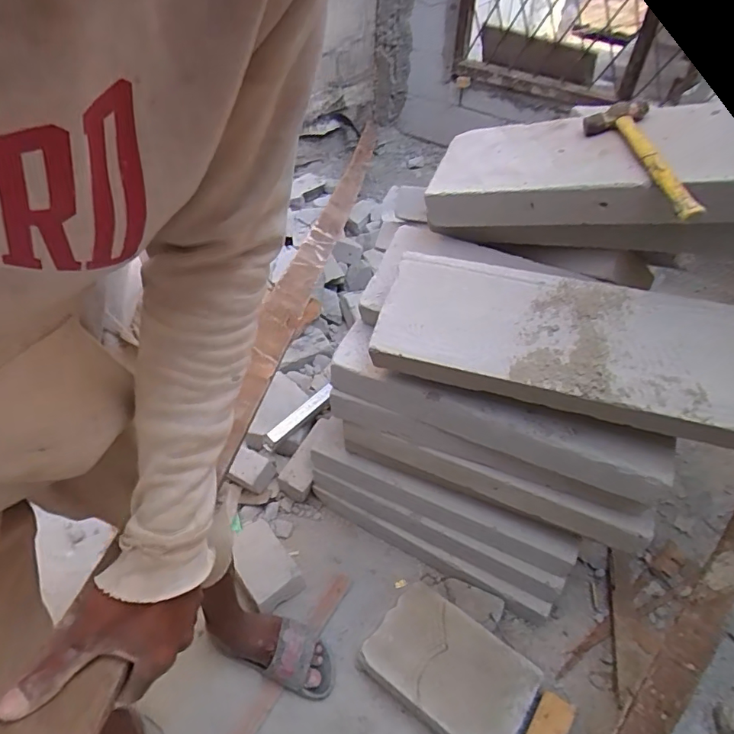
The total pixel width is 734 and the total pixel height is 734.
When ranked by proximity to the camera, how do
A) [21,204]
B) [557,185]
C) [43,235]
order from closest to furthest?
1. [21,204]
2. [43,235]
3. [557,185]

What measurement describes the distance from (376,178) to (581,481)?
2.120 m

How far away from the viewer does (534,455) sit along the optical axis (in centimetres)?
88.6

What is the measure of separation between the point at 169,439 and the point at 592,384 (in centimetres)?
58.2

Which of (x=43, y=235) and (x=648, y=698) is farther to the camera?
(x=648, y=698)

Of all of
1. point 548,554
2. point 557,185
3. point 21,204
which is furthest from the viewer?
point 548,554

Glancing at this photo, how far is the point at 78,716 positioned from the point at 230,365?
0.946 ft

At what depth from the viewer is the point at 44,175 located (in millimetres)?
209

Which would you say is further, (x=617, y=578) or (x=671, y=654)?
(x=617, y=578)

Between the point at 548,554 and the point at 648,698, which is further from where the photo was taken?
the point at 548,554

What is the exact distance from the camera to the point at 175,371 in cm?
39.2

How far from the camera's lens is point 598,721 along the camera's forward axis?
1.008 metres

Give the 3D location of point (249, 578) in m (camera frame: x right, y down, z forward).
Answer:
(-0.259, 0.469, 1.124)

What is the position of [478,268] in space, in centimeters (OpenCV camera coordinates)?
(19.1, -16.9, 87.5)

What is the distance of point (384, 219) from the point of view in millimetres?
1990

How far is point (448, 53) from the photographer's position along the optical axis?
2.162 m

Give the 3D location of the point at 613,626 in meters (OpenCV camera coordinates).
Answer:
(0.547, 0.577, 1.128)

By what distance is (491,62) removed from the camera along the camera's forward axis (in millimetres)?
2113

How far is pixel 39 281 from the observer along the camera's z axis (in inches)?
10.88

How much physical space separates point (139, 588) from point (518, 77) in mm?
2260

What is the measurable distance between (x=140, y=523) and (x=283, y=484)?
0.912 meters

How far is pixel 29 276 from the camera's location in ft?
0.882

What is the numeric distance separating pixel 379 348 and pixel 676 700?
2.431 feet
